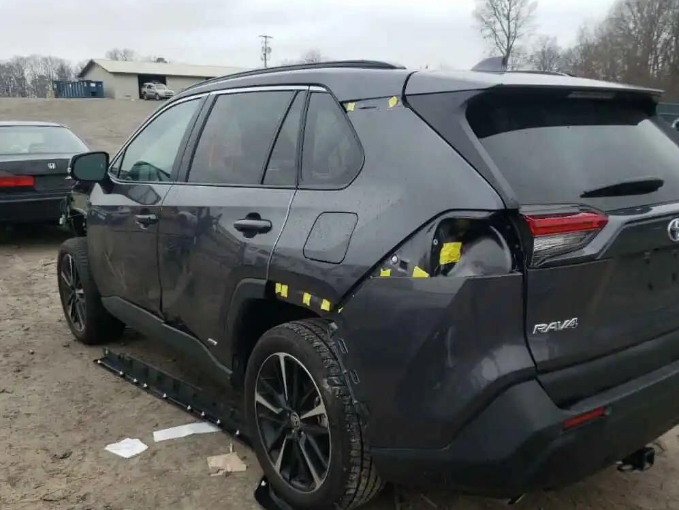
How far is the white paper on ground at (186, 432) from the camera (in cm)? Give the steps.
Edges: (153, 439), (218, 427)
True span ≈ 36.9 cm
Span in pixels = √((218 - 153)² + (439 - 427)²) = 66 px
Focal length ≈ 670 px
Distance = focal length · true span / span in pixels = 670 · 36.9 / 66 = 374.6 cm
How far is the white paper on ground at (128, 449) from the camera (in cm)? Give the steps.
Edges: (104, 448), (147, 446)
True span ≈ 23.2 cm
Span in pixels = √((147 - 104)² + (448 - 446)²) = 43 px
Distance = focal length · true span / span in pixels = 670 · 23.2 / 43 = 361.5 cm
